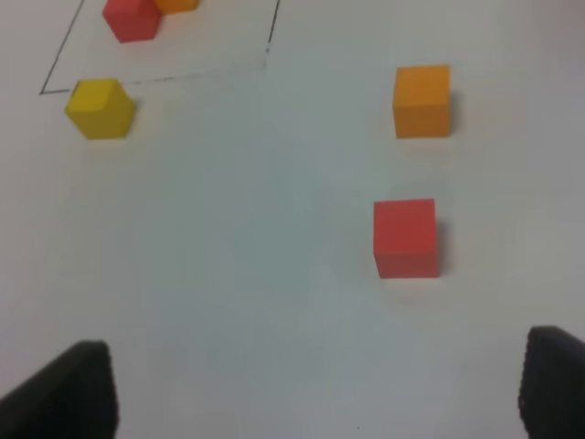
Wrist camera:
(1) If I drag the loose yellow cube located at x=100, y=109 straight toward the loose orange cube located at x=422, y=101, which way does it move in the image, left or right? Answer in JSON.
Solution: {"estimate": "right"}
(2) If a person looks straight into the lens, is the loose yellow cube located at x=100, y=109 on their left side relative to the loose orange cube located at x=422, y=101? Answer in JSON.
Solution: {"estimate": "no"}
